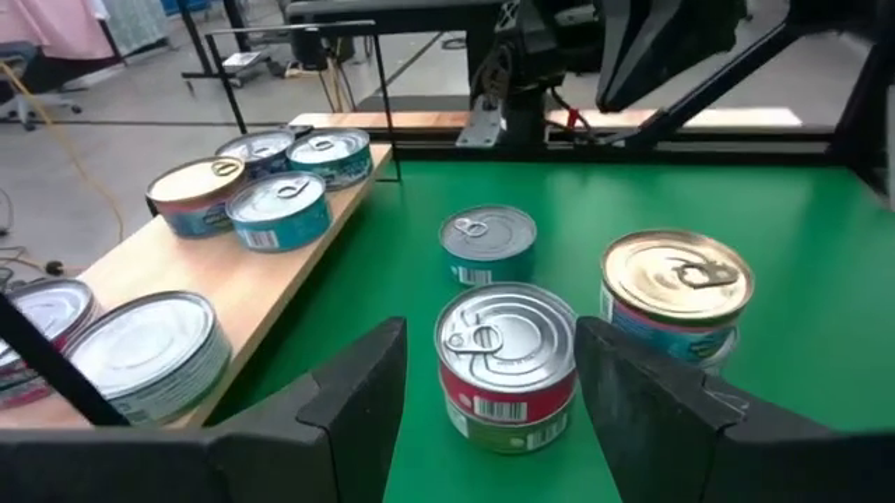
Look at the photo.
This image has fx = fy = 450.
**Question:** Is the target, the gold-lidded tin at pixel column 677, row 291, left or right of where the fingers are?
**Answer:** right

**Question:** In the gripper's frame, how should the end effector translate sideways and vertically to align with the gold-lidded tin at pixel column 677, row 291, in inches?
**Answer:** 4.8 in right and 2.1 in down

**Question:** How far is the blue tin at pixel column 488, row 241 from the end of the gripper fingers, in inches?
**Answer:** 11.2 in

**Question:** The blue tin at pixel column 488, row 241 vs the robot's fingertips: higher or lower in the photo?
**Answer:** higher

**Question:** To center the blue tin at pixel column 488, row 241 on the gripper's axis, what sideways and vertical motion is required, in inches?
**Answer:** 0.8 in right and 2.6 in down

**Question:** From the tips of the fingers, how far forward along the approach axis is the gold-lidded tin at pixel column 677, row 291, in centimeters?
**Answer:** 14.5 cm

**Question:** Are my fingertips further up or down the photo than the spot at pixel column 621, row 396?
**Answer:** up

